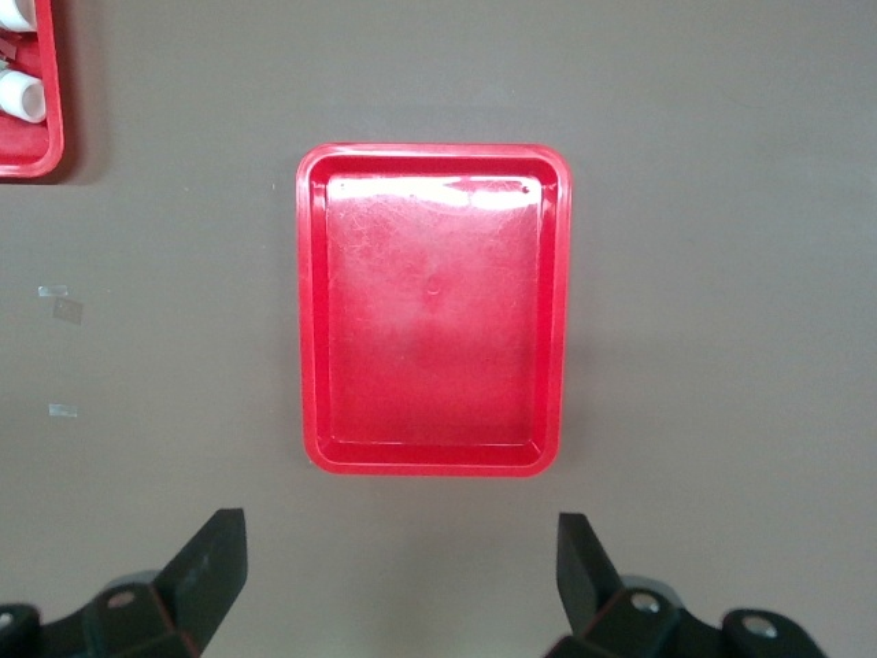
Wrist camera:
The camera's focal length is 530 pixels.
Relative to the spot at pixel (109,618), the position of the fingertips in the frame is higher.
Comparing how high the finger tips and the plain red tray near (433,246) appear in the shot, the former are lower.
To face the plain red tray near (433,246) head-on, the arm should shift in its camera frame up.
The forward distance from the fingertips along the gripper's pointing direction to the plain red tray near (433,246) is 15.6 inches.
